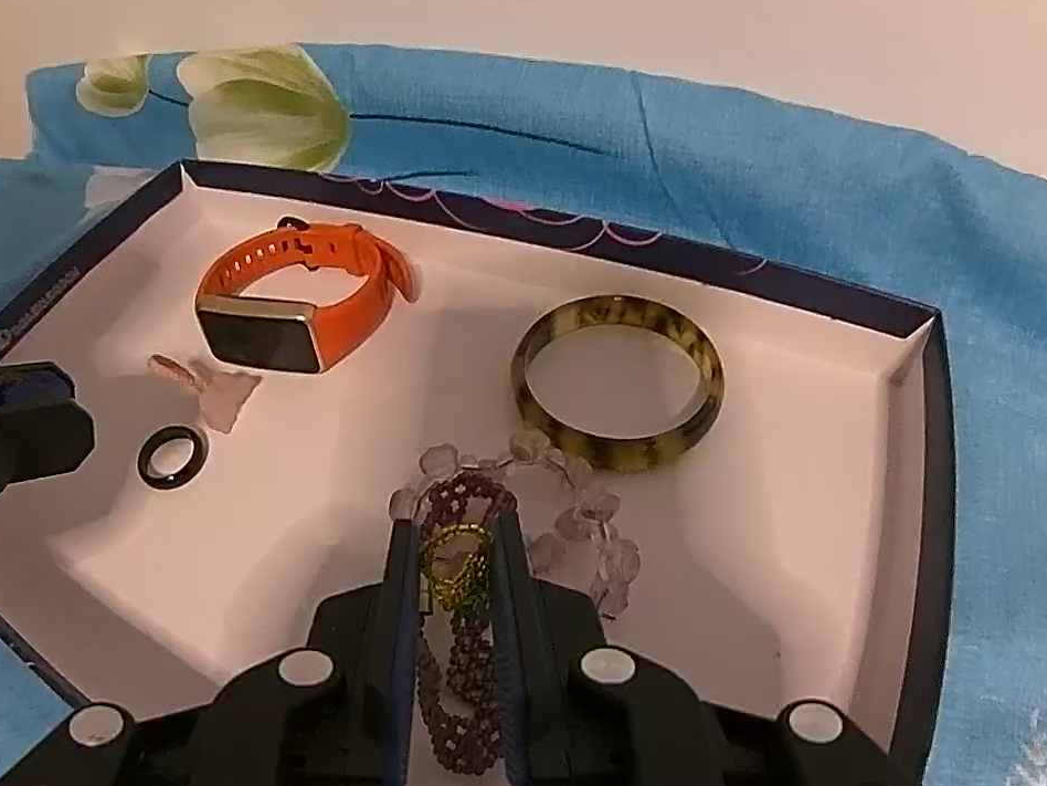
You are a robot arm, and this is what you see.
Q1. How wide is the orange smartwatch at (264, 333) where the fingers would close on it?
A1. approx. 6.7 cm

